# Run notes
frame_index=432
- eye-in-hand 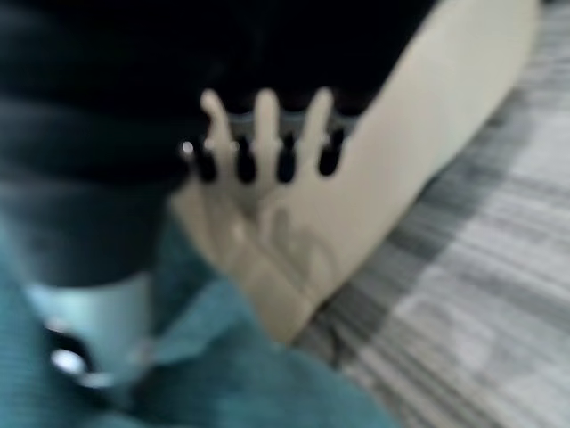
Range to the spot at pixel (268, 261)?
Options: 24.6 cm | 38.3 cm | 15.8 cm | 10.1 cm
24.6 cm
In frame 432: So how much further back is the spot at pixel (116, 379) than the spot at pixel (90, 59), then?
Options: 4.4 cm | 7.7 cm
4.4 cm
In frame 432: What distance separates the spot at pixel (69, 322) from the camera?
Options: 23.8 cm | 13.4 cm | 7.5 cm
7.5 cm
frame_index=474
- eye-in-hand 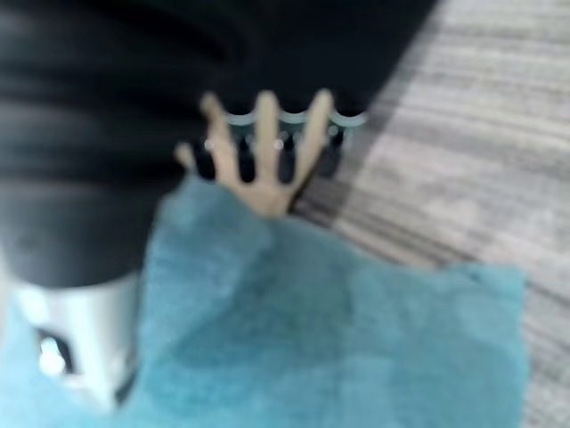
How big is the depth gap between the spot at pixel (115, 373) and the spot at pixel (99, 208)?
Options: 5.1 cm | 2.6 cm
2.6 cm
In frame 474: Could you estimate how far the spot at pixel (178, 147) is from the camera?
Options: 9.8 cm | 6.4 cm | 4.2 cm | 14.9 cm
6.4 cm
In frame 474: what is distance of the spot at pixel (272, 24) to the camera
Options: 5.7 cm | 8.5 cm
5.7 cm
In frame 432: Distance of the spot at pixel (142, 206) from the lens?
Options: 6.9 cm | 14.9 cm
6.9 cm
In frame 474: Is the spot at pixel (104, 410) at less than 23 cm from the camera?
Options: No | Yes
Yes
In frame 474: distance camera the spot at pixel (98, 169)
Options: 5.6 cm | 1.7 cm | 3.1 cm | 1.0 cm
5.6 cm
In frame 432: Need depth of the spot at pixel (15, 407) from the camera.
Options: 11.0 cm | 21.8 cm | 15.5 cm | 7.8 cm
7.8 cm
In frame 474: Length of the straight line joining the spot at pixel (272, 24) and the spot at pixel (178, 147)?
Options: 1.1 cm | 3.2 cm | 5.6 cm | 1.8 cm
3.2 cm
